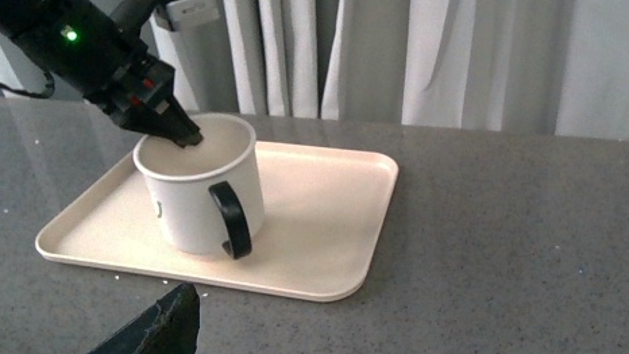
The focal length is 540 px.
The span of the white mug from edge to edge is 91mm.
The camera sees the white mug at a depth of 414mm.
